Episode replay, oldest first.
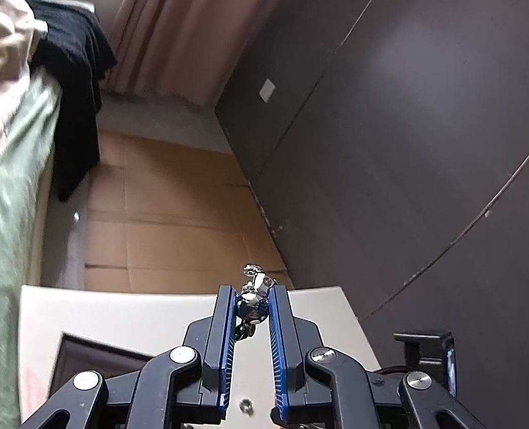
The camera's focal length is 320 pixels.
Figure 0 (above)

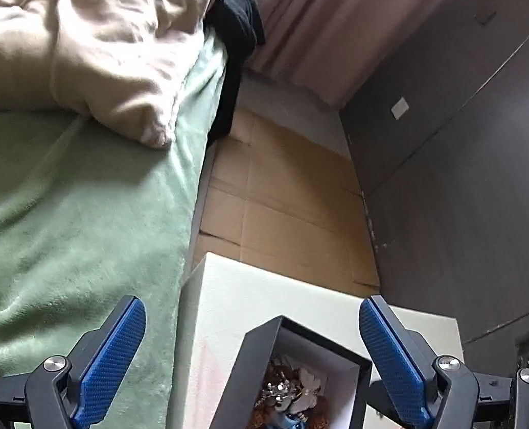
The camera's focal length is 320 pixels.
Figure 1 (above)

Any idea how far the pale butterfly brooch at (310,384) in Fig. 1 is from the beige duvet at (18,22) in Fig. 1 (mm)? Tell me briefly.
Best guess: 482 mm.
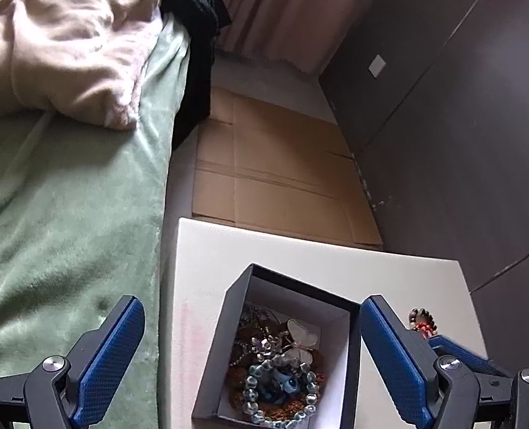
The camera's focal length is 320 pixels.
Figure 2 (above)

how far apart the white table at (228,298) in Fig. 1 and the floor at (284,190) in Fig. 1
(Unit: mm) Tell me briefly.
Just about 870 mm.
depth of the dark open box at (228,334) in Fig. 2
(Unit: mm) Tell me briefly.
Looks like 204 mm.
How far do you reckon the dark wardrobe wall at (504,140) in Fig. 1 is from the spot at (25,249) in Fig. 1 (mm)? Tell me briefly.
Around 1143 mm, point to point.
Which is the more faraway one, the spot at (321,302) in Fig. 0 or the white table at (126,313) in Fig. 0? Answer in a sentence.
The spot at (321,302) in Fig. 0 is more distant.
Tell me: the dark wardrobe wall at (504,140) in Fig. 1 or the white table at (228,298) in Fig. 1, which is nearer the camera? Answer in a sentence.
The white table is nearer the lens.
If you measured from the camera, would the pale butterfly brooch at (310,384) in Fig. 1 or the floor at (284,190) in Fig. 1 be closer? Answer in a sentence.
The pale butterfly brooch is nearer.
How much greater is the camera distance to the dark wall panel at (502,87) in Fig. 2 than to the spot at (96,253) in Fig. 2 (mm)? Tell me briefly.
Just about 438 mm.
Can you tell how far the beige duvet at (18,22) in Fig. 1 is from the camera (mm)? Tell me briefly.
About 221 mm from the camera.
